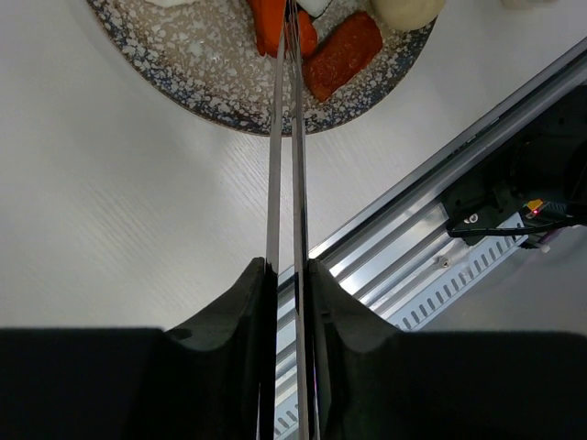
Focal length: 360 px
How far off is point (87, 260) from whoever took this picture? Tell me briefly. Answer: 27.3 cm, roughly.
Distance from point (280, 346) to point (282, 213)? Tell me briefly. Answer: Somewhere around 13.1 cm.
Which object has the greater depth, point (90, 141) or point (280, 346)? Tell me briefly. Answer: Point (280, 346) is more distant.
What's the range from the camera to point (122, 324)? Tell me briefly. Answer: Depth: 29.4 cm.
